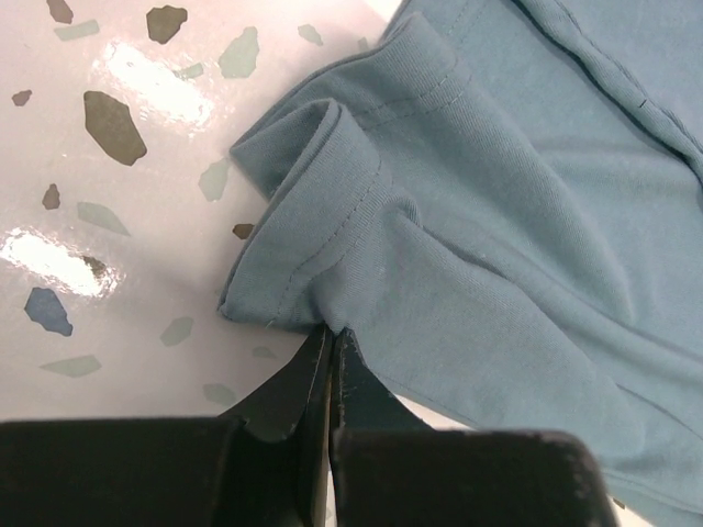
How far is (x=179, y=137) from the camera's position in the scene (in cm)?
12.6

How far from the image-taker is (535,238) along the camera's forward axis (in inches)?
6.48

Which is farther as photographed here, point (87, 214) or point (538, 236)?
point (538, 236)

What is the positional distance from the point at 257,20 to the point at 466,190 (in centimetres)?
8.6

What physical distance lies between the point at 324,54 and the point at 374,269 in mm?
70

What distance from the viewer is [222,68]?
0.415ft

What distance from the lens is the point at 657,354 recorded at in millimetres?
199

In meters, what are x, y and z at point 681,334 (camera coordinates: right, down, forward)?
(0.162, 0.034, 0.213)

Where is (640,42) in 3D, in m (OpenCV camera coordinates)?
(0.117, -0.093, 0.176)

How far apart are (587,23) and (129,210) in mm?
180

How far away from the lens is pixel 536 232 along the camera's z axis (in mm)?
162

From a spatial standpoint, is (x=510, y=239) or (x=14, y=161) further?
(x=510, y=239)

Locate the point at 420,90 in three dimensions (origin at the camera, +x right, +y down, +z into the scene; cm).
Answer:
(1.8, -5.2, 12.5)

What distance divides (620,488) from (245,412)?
0.218 meters

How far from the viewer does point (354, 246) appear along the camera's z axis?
0.422 feet

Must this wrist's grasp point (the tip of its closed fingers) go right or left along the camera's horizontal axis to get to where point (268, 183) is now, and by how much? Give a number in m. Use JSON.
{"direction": "left", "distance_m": 0.020}

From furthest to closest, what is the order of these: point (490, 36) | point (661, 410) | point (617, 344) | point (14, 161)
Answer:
point (661, 410)
point (617, 344)
point (490, 36)
point (14, 161)

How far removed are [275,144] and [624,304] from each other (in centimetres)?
16.5

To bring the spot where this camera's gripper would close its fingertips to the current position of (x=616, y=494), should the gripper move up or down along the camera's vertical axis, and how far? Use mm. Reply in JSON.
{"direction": "down", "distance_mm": 90}

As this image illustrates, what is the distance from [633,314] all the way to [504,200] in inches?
3.82

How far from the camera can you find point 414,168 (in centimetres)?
14.5

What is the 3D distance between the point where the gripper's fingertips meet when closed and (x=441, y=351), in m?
0.042

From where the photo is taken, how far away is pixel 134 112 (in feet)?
0.396

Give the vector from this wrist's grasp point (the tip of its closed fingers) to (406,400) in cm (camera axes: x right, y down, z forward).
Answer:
(2.7, 2.7, 1.8)

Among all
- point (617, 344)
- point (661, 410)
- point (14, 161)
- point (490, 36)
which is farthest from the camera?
point (661, 410)

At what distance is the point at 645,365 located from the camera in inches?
7.87

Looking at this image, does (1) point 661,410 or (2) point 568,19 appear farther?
(1) point 661,410
